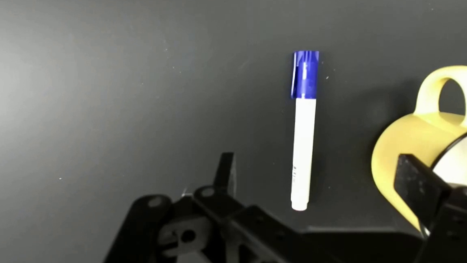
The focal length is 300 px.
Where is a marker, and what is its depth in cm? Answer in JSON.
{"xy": [305, 57], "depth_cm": 22.9}
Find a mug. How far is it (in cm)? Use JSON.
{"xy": [466, 145], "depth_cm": 17.0}
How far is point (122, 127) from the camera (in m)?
0.246
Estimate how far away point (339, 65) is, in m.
0.245
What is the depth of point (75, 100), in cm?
24.0
